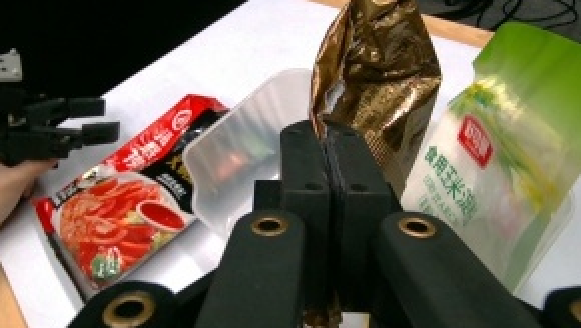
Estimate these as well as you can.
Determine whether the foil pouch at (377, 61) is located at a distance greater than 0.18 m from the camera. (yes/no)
no

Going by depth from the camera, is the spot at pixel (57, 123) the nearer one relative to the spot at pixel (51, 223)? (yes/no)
no

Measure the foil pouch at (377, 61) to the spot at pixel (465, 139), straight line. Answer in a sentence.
The foil pouch at (377, 61) and the spot at pixel (465, 139) are 0.146 m apart.

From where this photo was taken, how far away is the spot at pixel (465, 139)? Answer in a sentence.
Seen from the camera, the spot at pixel (465, 139) lies at a depth of 0.240 m.

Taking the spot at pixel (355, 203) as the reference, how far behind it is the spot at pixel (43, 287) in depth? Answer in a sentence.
The depth of the spot at pixel (43, 287) exceeds that of the spot at pixel (355, 203) by 0.314 m.

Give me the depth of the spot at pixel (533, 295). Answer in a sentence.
Measured from the camera, the spot at pixel (533, 295) is 0.292 m away.

